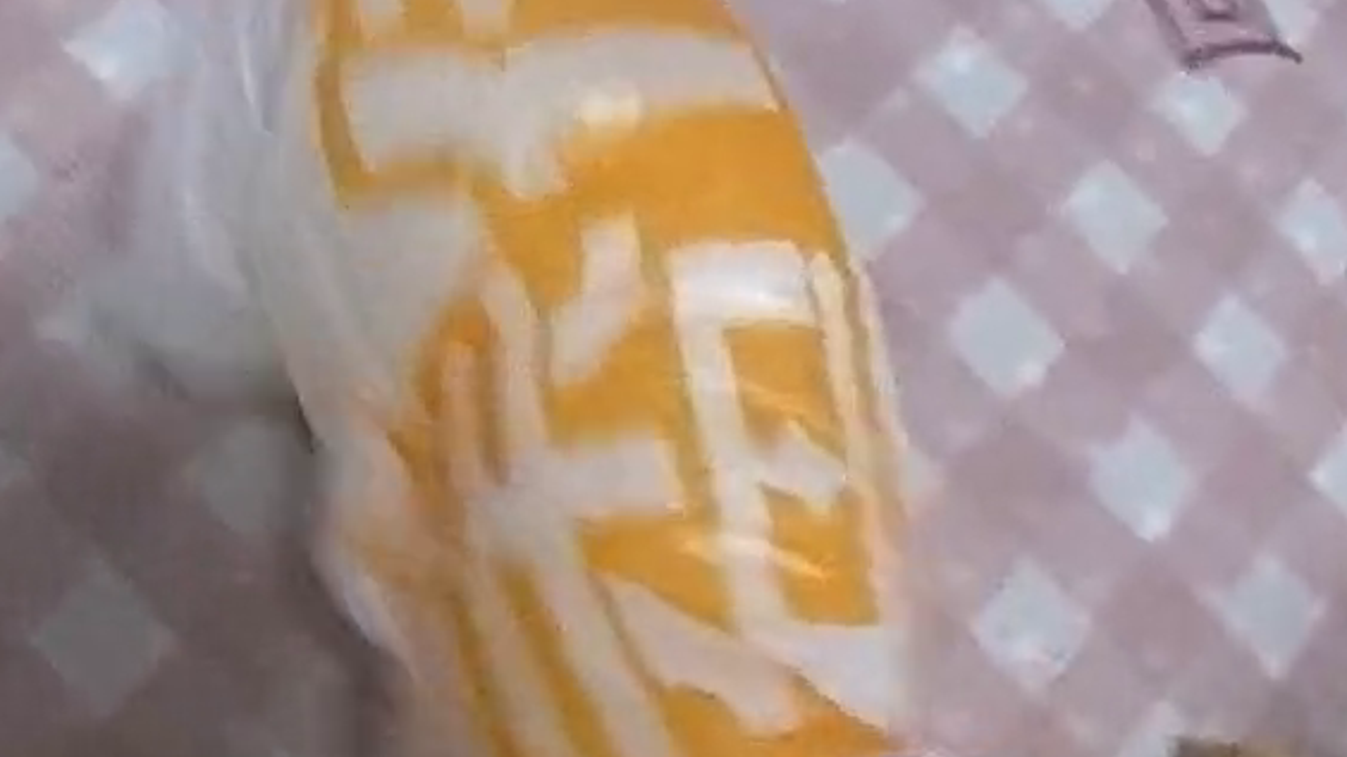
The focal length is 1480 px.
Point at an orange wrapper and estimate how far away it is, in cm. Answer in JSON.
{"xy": [591, 404], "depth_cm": 11.0}
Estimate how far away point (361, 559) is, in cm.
12.0
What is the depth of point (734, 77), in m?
0.121
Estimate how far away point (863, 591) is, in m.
0.111
